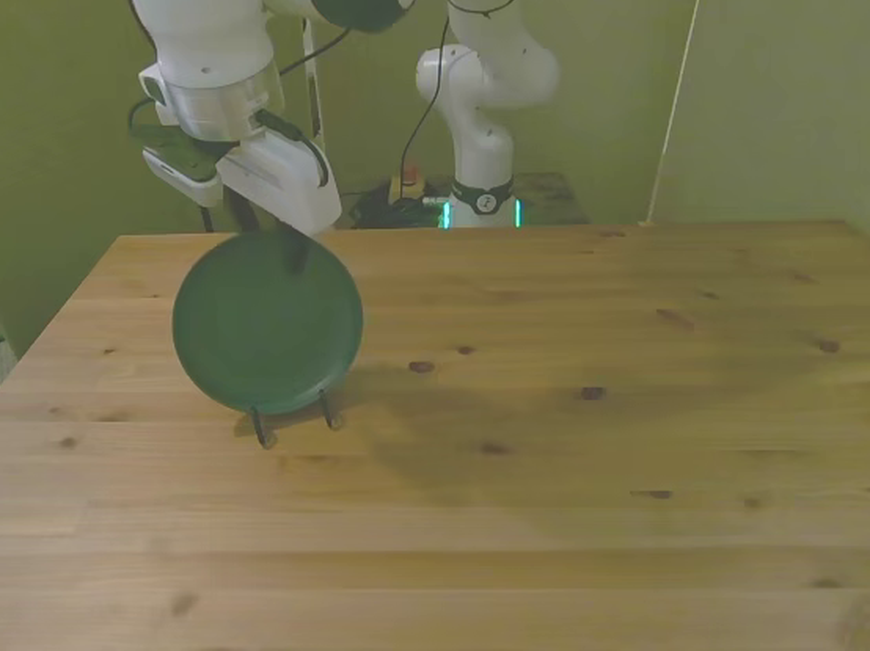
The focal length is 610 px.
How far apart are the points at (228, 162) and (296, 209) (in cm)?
8.6
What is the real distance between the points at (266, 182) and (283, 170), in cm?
4.1
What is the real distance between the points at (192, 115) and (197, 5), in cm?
8.7
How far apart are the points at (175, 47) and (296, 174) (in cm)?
11.9
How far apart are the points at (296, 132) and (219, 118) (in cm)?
6.0
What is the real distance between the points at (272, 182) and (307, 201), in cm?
3.9
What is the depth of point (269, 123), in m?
0.460
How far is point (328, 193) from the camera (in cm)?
48.8
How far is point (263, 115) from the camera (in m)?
0.465
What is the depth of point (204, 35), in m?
0.409
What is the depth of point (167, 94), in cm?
47.0
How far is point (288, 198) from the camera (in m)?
0.485
